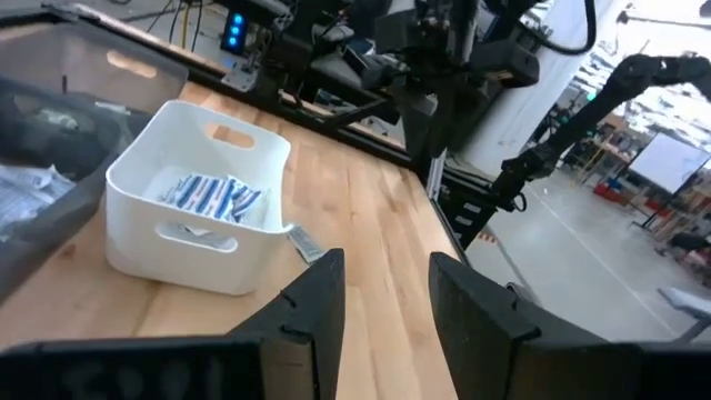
How far back from the lens is the spot at pixel [163, 140]?
14.3 in
With the spot at pixel [66, 290] as zero, what's the depth of the spot at pixel [472, 111]?
5.8 in
Compute the depth of the spot at pixel [211, 210] in camera coordinates.
13.3 in
